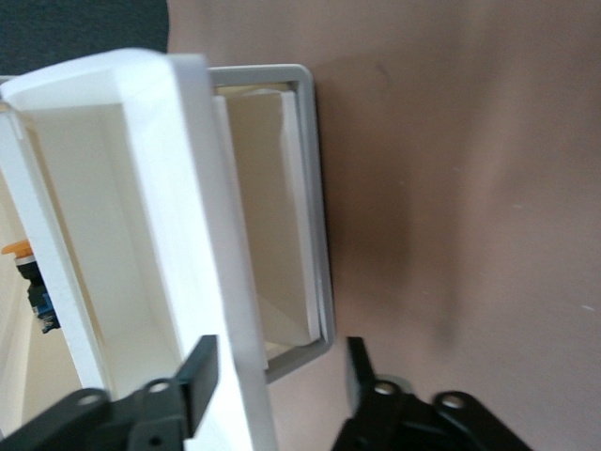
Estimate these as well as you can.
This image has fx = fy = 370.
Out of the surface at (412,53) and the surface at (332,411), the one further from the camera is the surface at (332,411).
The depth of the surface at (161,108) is 16.7 centimeters.
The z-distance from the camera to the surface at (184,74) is 14.6 centimeters.
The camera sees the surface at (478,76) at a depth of 19.5 centimeters.
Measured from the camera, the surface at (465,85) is 20.3 centimeters away.
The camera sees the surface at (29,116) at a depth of 24.2 centimeters.
